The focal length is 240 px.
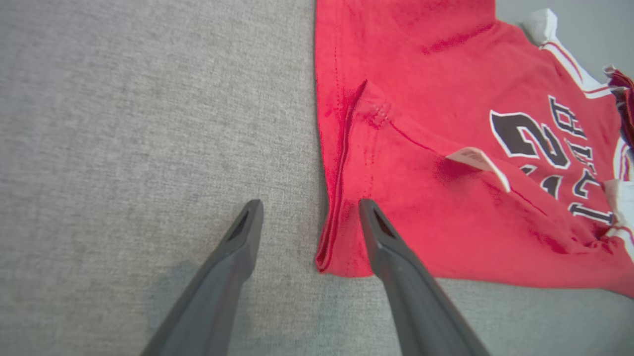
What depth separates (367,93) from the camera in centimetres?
13.3

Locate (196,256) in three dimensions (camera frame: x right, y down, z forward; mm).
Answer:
(-49, 27, 96)

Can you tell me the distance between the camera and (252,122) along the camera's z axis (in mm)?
115

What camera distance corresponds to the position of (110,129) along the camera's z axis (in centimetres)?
9.4

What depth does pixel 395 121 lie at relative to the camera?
0.455 ft

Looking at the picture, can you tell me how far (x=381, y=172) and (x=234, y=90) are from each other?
8.5 cm

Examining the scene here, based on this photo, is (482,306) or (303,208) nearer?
(303,208)

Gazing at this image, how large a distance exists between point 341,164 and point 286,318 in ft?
0.250

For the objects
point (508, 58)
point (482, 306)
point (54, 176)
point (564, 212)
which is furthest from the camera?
point (508, 58)

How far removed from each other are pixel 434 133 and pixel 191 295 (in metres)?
0.150

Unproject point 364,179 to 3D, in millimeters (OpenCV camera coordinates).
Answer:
(24, -5, 126)

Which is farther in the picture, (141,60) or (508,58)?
(508,58)

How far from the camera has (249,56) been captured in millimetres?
122

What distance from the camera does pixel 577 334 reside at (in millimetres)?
194

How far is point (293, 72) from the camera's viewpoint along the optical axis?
130 mm

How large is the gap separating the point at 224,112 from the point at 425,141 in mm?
112

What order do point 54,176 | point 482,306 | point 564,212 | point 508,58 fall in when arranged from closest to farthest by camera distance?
point 54,176 < point 482,306 < point 564,212 < point 508,58

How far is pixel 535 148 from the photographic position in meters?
0.181

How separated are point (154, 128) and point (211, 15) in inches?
2.69

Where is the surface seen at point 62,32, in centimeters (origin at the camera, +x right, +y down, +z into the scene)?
(-10.9, -6.7, 9.4)

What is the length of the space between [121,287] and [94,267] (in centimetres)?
1.2

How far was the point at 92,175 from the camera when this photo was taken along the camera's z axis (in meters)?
0.089

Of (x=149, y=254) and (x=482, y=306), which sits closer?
(x=149, y=254)
